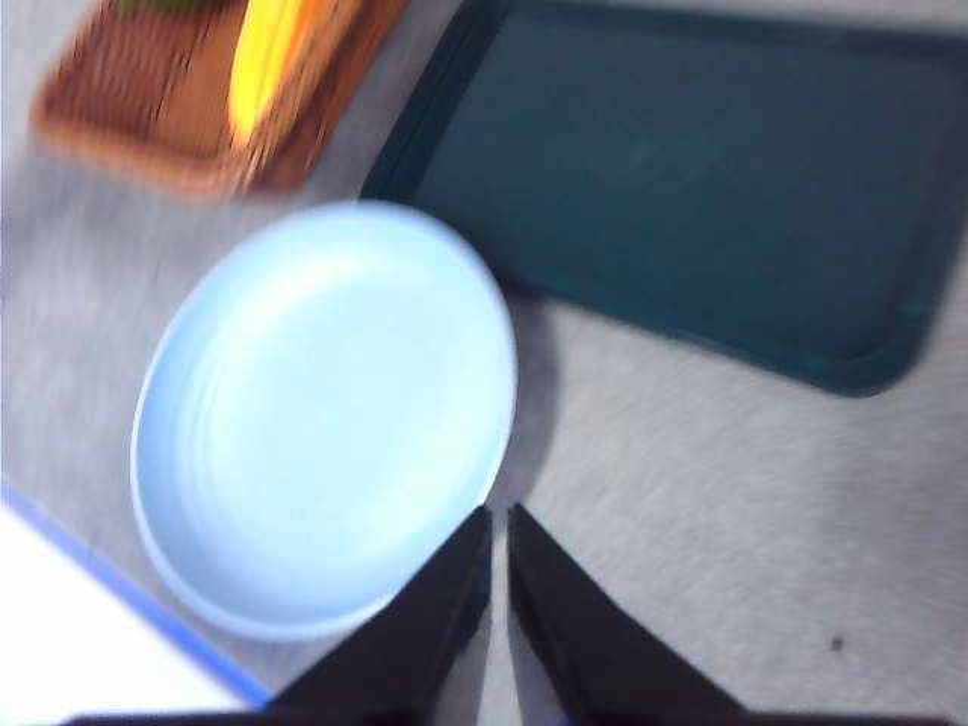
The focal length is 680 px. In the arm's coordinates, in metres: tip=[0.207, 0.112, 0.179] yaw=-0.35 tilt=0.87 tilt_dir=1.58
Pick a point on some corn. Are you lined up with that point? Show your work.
Corn: pixel (269, 62)
Spot straight below the gripper: (658, 600)
Gap right in the image ≈ -0.157 m
Gap up in the image ≈ 0.256 m
Image right, in the arm's axes = (cos(yaw), sin(yaw)) = (cos(-0.35), sin(-0.35)) = (0.939, -0.343)
Image up, in the arm's axes = (-sin(yaw), cos(yaw)) = (0.343, 0.939)
Move = gap right · image right + gap up · image up = -0.157 · (0.939, -0.343) + 0.256 · (0.343, 0.939) = (-0.060, 0.294) m
Target = tip + move = (0.207, 0.112) + (-0.060, 0.294) = (0.147, 0.406) m
Distance to move = √((-0.060)² + 0.294²) = 0.300 m
Lined up (within 0.02 m)? 0.300 ≥ 0.02, so no
